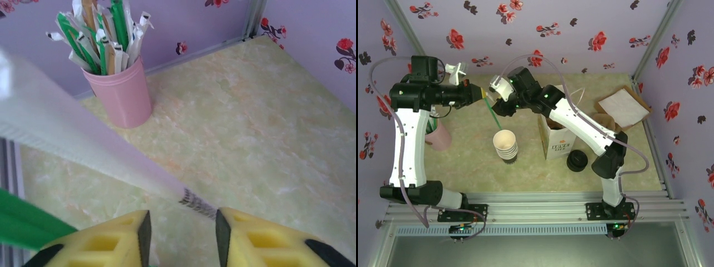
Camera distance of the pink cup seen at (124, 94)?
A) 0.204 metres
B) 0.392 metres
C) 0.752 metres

B

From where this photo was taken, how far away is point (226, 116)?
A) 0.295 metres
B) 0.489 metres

B

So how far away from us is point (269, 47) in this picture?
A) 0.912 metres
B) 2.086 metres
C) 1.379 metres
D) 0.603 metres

D

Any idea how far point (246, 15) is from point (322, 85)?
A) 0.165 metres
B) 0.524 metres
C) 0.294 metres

C

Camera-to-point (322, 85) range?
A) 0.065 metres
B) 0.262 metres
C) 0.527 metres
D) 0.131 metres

C

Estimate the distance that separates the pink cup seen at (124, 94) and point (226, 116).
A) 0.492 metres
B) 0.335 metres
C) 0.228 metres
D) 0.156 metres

C

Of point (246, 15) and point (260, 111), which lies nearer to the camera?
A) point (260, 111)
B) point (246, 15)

A

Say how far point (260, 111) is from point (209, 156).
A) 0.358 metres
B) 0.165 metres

B

